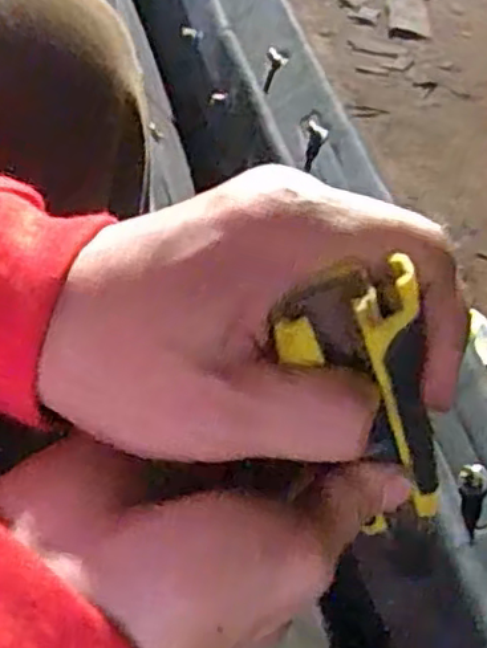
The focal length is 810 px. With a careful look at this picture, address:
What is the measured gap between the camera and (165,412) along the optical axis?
0.20 meters

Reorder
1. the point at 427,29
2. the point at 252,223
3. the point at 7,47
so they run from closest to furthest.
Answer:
the point at 252,223 → the point at 7,47 → the point at 427,29

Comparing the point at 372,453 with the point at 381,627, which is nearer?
the point at 372,453

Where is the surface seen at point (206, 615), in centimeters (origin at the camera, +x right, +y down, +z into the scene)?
(-0.8, 6.6, 18.2)

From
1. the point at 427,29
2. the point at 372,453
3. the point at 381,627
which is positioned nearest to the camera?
the point at 372,453

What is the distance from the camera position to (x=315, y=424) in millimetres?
193

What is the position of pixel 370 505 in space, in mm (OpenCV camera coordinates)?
(37, 54, 234)

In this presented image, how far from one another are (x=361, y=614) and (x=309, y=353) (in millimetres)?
208

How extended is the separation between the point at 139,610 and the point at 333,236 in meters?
0.10

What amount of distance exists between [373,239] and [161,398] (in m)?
0.06

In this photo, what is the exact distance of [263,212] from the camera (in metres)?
0.19

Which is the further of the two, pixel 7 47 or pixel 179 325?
pixel 7 47

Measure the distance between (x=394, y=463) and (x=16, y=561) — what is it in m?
0.11

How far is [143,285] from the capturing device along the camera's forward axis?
194mm

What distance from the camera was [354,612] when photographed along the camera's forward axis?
36.3 centimetres

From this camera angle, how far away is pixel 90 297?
0.20 metres

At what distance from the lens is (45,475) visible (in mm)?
199

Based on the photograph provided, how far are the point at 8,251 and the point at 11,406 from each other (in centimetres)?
4.1

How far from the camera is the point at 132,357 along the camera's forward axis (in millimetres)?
196

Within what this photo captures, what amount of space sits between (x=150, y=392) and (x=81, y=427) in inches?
1.03

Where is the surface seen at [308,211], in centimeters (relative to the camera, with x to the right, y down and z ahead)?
(1.6, -2.7, 19.3)

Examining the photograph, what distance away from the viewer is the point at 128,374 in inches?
7.77
